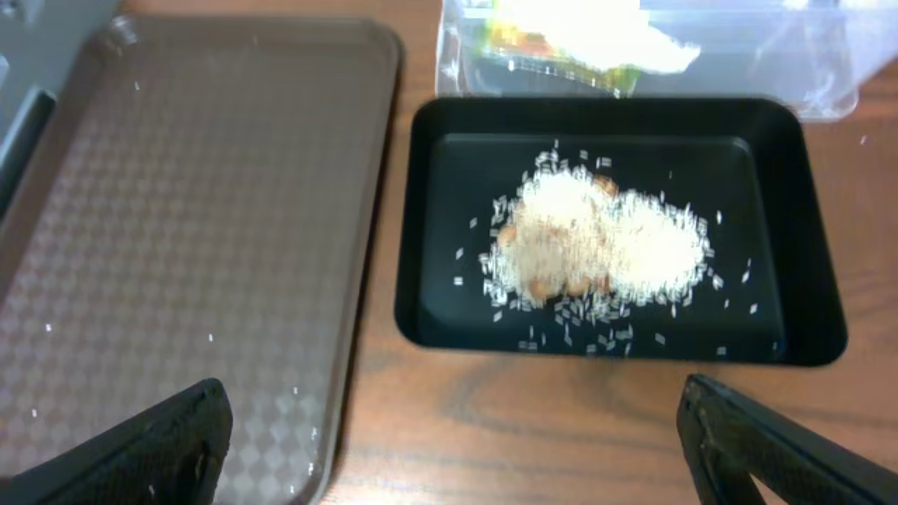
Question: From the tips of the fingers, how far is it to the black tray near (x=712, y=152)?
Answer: roughly 343 millimetres

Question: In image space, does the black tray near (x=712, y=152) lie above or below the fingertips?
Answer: above

